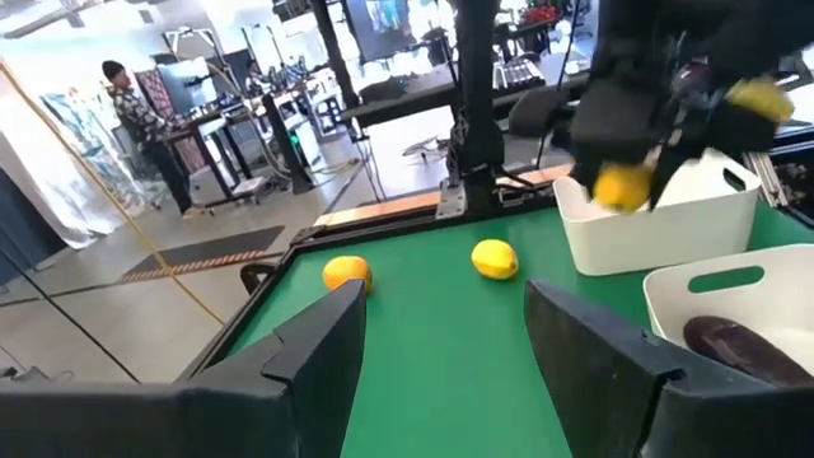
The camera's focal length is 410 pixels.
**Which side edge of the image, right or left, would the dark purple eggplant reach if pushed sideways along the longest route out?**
Left

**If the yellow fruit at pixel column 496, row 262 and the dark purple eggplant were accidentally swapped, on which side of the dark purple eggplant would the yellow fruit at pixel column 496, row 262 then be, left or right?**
Right

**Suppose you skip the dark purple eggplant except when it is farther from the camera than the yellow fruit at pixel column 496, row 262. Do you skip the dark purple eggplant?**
Yes

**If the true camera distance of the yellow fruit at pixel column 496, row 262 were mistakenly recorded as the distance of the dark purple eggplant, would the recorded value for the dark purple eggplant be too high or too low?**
Too high

